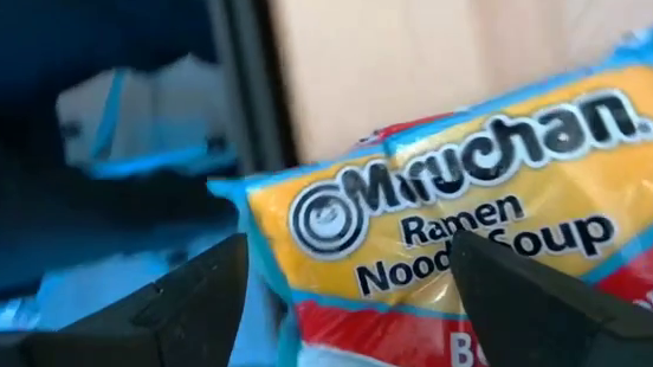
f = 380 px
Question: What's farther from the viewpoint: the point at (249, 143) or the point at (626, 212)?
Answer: The point at (249, 143)

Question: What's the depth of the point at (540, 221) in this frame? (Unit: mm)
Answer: Roughly 93 mm

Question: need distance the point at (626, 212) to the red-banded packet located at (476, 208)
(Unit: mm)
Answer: Roughly 34 mm

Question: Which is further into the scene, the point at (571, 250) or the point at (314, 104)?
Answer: The point at (314, 104)

